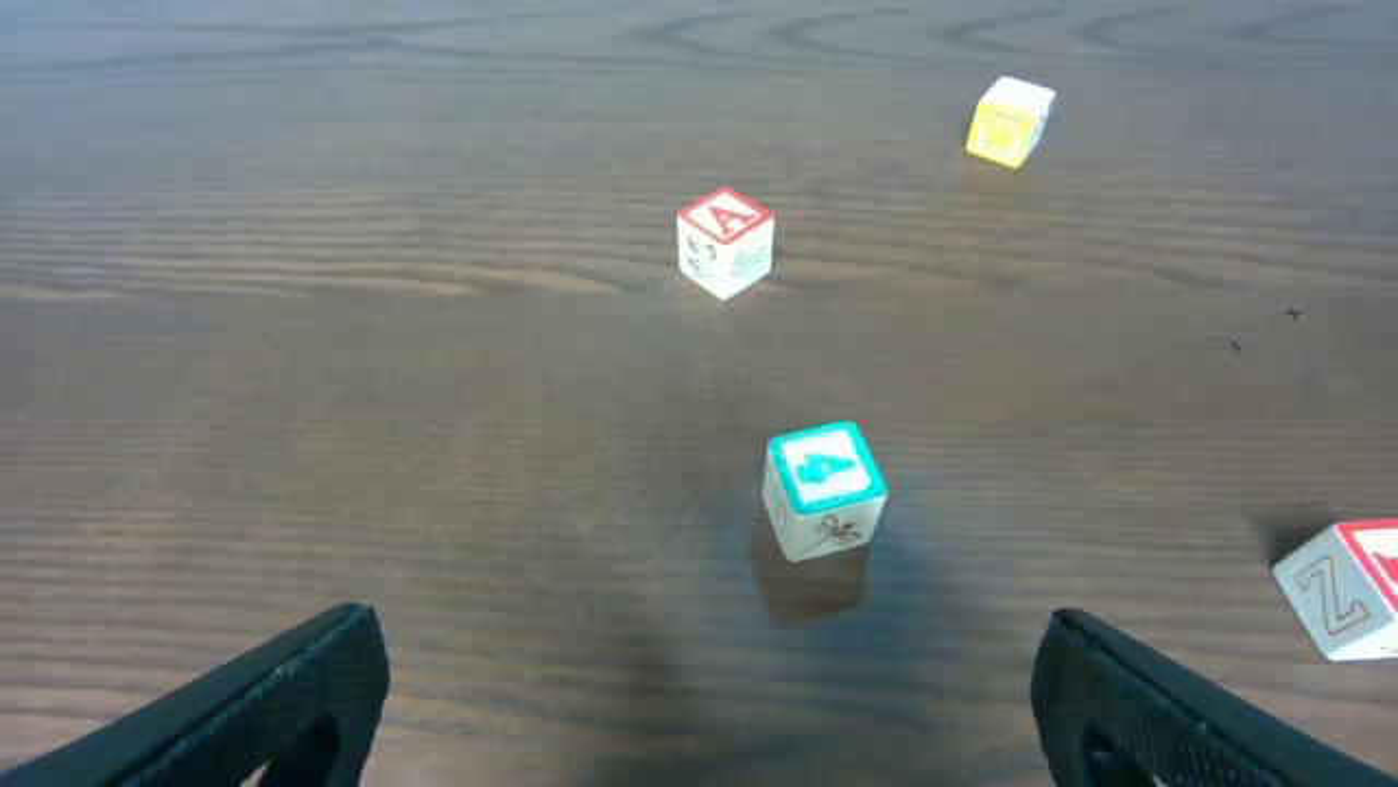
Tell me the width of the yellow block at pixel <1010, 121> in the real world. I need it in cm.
3.5
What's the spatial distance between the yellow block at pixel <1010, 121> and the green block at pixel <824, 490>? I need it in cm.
24.7
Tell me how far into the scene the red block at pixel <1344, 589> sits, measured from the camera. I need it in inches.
7.8
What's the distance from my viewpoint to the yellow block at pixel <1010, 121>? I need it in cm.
35.3
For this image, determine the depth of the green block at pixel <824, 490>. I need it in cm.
21.1
